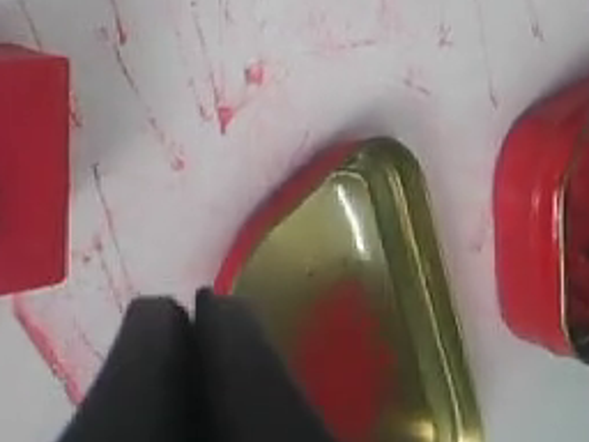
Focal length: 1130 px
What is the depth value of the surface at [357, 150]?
roughly 11.6 inches
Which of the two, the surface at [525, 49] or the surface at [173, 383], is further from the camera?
the surface at [525, 49]
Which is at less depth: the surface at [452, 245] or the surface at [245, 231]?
the surface at [245, 231]
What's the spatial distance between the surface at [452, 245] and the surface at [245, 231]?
roughly 3.7 inches
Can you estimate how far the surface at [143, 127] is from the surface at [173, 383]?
roughly 6.0 inches
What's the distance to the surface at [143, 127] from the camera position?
roughly 9.6 inches
